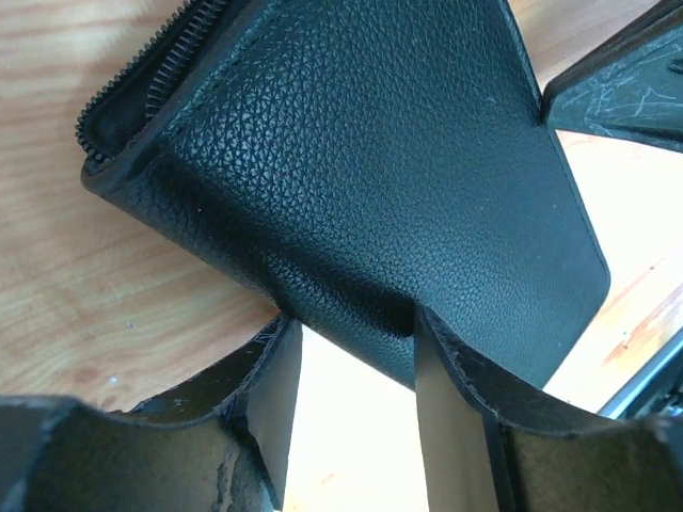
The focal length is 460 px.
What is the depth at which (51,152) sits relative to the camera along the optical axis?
0.326 ft

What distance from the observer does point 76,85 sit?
97mm

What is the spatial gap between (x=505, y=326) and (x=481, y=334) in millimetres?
15

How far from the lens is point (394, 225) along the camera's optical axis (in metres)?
0.135

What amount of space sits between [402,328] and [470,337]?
37 millimetres

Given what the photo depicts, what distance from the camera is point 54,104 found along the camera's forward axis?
9.6 cm

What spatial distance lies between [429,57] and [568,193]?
0.092 m

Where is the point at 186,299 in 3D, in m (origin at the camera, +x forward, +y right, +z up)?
(0.130, -0.043, -0.012)

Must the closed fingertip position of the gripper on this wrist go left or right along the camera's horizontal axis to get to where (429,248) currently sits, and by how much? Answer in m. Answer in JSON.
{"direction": "right", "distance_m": 0.023}

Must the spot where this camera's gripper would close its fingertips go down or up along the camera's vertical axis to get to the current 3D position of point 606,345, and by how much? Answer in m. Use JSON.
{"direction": "down", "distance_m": 0.046}

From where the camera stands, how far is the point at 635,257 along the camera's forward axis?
292 mm

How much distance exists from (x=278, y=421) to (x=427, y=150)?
8.5 centimetres

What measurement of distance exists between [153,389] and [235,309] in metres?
0.032

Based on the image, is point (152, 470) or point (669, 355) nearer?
point (152, 470)

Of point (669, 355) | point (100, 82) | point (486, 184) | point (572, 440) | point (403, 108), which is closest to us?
point (572, 440)

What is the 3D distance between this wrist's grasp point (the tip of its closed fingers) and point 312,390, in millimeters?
42

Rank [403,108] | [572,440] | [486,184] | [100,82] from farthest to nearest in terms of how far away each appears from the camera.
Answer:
[486,184]
[403,108]
[100,82]
[572,440]

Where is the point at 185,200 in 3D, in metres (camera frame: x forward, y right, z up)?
(0.101, -0.033, 0.012)

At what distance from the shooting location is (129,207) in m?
0.100

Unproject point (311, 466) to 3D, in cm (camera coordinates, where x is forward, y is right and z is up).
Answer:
(18.9, -1.2, -8.7)

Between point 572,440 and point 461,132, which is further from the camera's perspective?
point 461,132

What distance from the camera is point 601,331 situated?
12.13 inches

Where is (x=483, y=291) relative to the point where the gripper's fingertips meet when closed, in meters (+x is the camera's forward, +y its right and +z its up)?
(0.018, 0.047, 0.006)

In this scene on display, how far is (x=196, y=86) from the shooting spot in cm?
9.5

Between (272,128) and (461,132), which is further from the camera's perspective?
(461,132)

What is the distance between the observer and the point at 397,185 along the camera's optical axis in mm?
131

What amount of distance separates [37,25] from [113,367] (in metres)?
0.082
